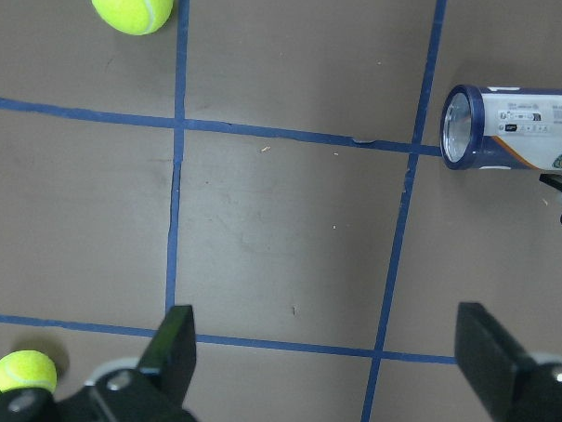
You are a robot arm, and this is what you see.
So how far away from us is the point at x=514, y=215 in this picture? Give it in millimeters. 450 millimeters.
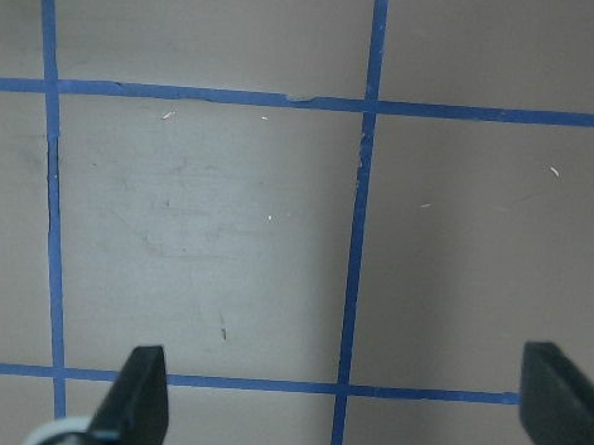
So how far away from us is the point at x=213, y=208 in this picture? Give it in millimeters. 457 millimeters.
